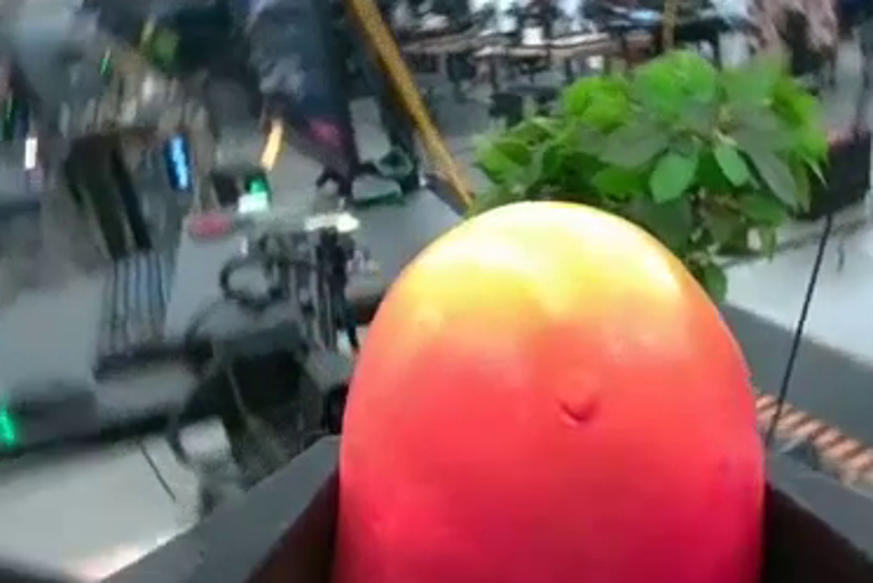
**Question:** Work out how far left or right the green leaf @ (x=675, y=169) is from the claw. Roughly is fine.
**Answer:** 11 cm to the right

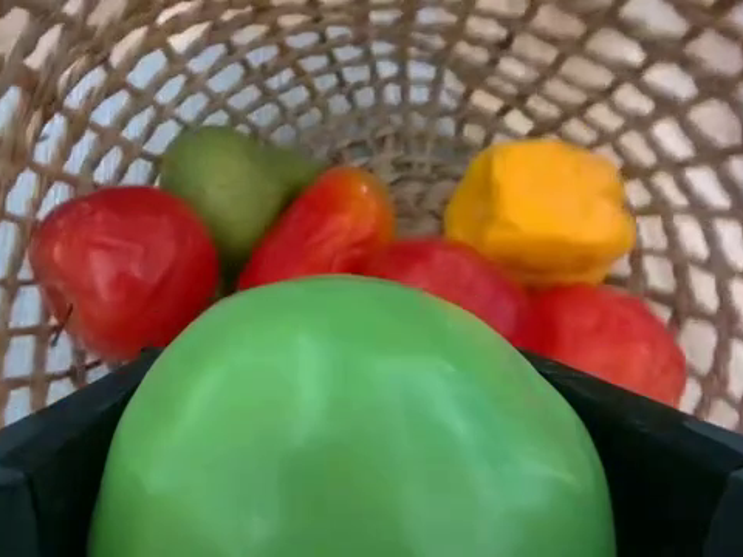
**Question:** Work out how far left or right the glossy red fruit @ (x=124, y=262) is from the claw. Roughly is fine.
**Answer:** 8 cm to the left

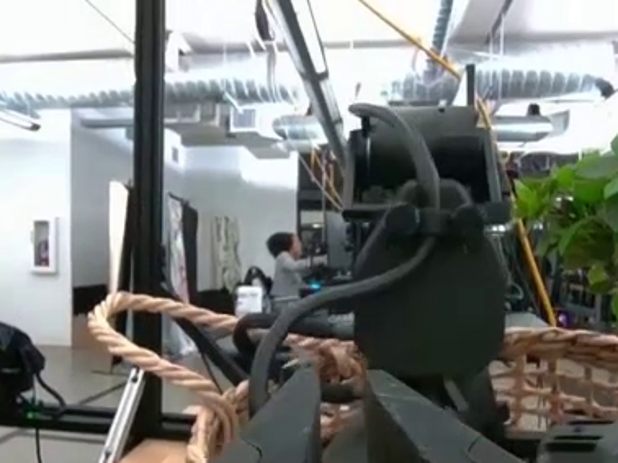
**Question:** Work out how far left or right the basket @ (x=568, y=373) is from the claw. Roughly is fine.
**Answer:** 17 cm to the right

